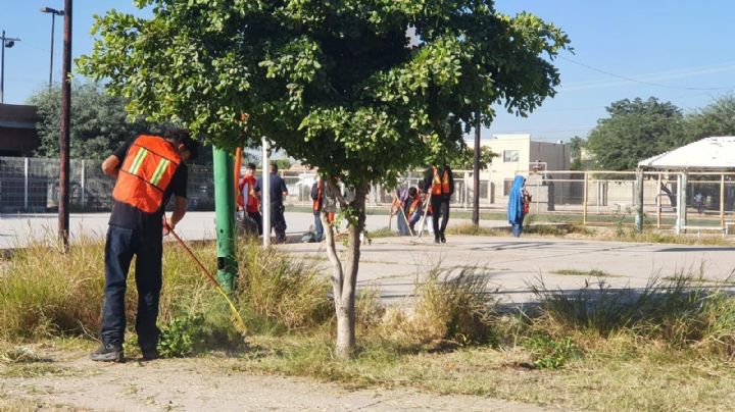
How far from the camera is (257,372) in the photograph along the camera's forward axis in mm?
7188

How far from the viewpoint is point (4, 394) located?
21.2 ft

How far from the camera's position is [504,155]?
7656 centimetres

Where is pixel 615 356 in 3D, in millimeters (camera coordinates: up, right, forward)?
(-1164, 1913, 7465)

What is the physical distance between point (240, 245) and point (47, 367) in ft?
8.44

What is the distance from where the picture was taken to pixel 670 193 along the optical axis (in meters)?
31.6

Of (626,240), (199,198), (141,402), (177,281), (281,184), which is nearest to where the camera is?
(141,402)

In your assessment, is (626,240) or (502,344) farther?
(626,240)

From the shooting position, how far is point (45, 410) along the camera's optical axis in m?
6.10

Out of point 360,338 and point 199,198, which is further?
point 199,198

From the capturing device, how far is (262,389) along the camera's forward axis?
6.70 m

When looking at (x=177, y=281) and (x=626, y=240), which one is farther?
(x=626, y=240)

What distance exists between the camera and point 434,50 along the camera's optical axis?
668 centimetres

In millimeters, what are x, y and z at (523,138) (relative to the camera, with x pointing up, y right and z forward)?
(5244, 12026, 74625)

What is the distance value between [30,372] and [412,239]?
49.0ft

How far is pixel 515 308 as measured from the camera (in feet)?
29.9

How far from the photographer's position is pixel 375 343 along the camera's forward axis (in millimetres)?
7895

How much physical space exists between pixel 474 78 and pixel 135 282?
3.69 m

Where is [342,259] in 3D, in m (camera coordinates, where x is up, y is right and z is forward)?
(-0.73, -0.34, 13.17)

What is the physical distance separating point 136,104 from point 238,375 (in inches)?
86.2

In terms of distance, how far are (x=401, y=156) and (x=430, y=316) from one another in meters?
1.95

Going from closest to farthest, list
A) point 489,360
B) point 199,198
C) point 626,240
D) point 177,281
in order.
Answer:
point 489,360 → point 177,281 → point 626,240 → point 199,198

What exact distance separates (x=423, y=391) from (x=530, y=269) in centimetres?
819
